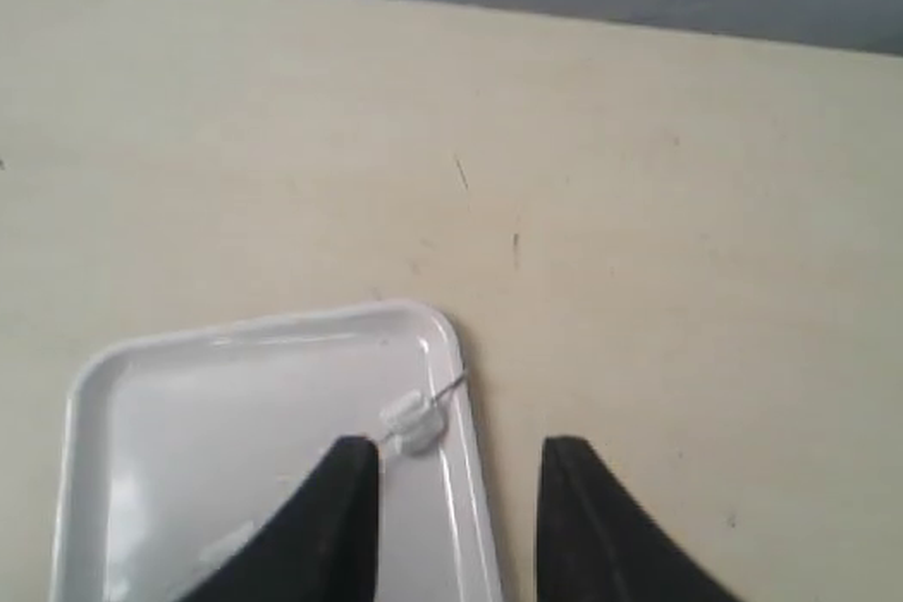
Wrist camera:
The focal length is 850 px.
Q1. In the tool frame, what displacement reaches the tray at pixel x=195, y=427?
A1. left 13.2 cm, then down 15.1 cm, then forward 27.3 cm

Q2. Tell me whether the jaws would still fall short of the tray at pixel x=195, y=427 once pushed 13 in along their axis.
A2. no

